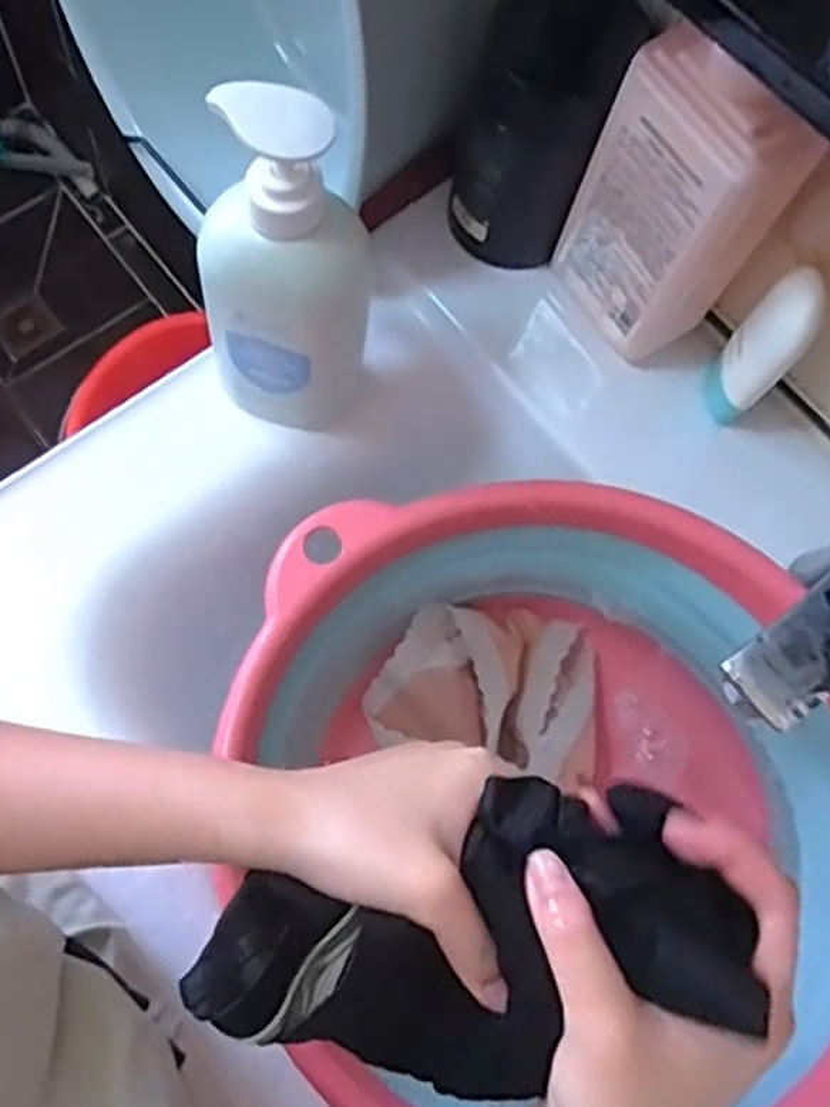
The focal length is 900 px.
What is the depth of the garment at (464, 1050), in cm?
30.2
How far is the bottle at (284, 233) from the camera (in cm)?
46.6
